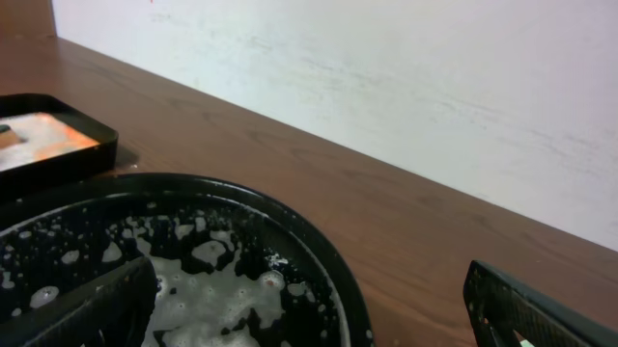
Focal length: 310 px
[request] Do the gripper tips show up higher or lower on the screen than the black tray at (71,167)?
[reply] lower
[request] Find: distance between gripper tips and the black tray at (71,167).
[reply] approx 372 mm
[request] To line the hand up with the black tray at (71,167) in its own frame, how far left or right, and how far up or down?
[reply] left: 267 mm, then down: 70 mm
